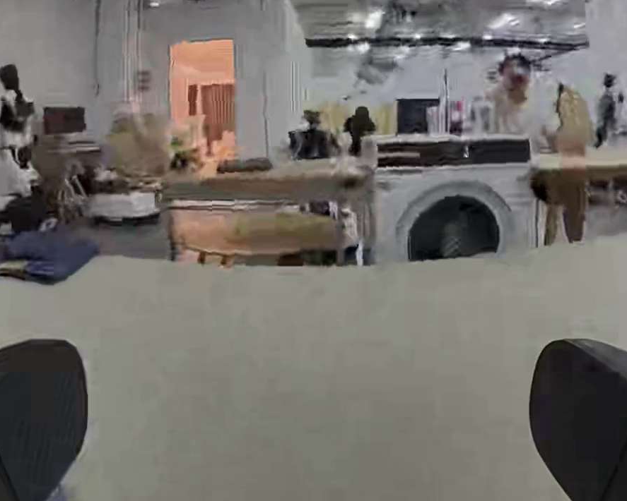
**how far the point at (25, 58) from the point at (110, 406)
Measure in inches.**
214.7 inches

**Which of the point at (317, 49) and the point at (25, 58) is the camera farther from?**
the point at (317, 49)

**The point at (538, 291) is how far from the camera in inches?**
28.2 inches

